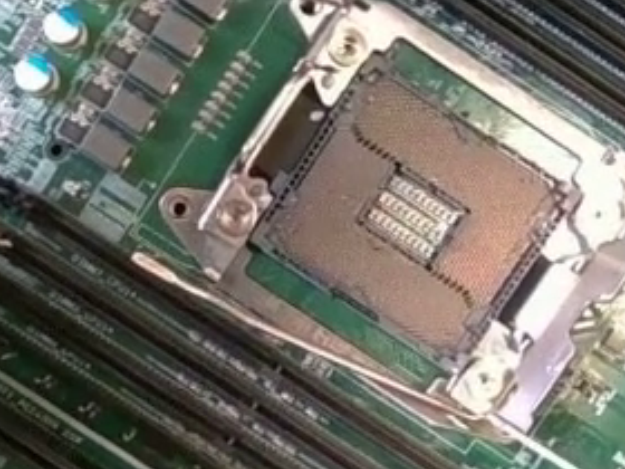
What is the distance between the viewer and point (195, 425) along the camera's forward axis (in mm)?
205

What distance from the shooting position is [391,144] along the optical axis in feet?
0.701

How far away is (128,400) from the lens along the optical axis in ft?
0.676

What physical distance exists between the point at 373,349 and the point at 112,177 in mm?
75

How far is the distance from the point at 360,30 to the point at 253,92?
0.028 m

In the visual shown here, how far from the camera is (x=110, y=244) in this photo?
203 mm

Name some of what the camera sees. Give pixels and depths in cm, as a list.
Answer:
- CPU socket [418,208]: 21.6 cm

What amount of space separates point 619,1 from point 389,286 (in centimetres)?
8.2

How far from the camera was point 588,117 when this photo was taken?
0.221 metres

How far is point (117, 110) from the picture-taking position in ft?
0.664

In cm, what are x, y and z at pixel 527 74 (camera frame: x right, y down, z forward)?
(4.9, -3.7, 22.0)

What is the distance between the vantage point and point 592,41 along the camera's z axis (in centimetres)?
21.6

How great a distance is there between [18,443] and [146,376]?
34mm

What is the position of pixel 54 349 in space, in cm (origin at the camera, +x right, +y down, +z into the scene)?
(-6.2, 2.7, 20.3)

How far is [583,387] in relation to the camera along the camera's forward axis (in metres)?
0.221
